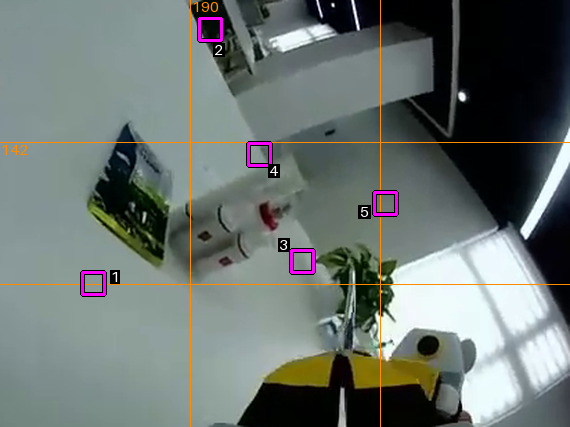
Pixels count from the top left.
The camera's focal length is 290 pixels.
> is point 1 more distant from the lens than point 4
no
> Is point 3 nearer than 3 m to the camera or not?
yes
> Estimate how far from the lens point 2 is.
about 2.63 m
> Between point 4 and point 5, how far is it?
about 2.16 m
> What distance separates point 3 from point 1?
about 1.09 m
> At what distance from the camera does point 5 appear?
about 2.98 m
